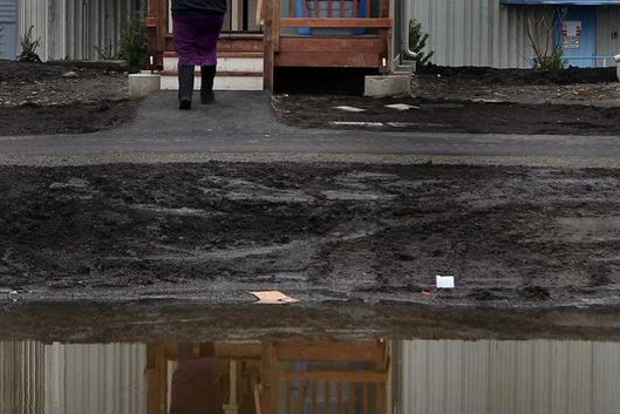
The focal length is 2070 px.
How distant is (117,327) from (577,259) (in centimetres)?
332

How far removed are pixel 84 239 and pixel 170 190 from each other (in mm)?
1334

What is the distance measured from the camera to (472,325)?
10685 mm

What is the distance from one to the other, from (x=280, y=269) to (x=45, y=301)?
1599 mm

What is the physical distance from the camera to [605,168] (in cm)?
1511

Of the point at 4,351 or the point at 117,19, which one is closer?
the point at 4,351

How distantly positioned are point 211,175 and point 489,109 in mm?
6053

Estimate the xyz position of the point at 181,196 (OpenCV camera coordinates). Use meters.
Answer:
(-0.87, -0.07, 13.91)

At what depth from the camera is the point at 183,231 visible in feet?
43.0

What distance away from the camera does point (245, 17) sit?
24.1 metres

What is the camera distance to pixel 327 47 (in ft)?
70.0

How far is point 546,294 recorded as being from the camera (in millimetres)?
11656

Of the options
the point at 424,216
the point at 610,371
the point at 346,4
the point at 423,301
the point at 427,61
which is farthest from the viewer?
the point at 427,61

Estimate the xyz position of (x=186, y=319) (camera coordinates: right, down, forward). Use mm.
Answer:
(-640, 585, 10775)

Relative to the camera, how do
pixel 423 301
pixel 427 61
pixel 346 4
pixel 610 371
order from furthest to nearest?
pixel 427 61 > pixel 346 4 > pixel 423 301 > pixel 610 371

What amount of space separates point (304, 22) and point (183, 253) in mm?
8855

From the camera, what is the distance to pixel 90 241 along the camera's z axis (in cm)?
1282

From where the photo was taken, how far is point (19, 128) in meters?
18.3

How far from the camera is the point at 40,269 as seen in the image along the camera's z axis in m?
12.2

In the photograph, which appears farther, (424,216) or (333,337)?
(424,216)

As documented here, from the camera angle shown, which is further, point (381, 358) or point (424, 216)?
point (424, 216)

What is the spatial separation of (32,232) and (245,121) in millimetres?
5617

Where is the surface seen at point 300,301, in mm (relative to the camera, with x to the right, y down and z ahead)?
(-52, 520, 11366)
